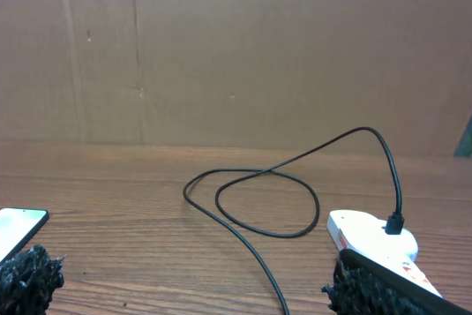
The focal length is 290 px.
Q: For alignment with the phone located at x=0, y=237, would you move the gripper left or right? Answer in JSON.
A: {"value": "left"}
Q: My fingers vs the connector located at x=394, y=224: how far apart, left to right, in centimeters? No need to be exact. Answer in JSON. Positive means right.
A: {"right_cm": 20}
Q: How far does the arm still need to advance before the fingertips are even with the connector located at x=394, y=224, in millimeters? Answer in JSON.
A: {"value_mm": 167}
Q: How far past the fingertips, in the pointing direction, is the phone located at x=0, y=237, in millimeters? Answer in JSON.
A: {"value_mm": 214}
